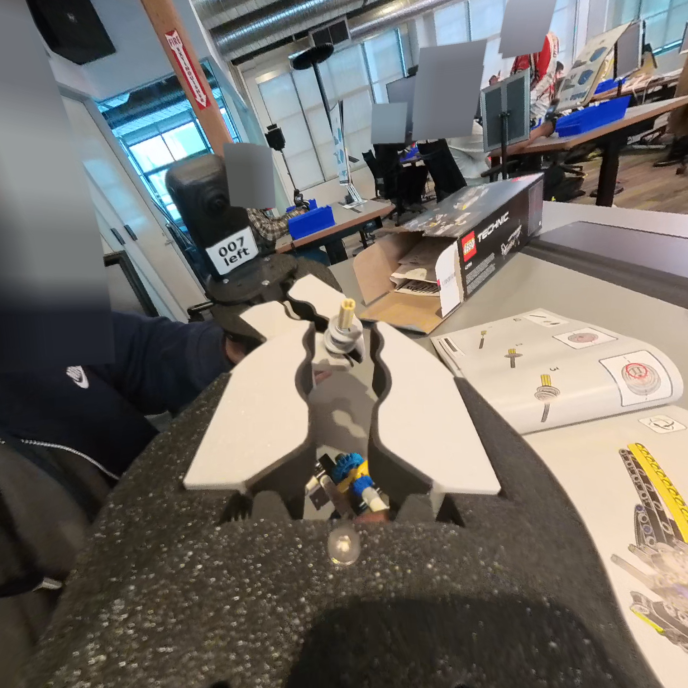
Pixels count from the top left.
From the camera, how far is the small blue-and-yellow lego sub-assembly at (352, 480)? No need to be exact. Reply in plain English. 0.17 m or so.
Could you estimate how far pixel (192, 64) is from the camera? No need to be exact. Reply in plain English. About 2.19 m.
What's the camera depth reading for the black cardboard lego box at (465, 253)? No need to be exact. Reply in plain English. Around 0.37 m.
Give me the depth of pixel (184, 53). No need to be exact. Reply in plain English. I'd estimate 2.16 m.
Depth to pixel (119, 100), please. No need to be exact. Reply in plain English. Maybe 3.52 m.
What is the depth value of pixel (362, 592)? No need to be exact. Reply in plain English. Maybe 0.04 m.
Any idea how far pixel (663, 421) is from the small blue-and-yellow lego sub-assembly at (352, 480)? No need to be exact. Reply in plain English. Around 0.20 m, point to point.
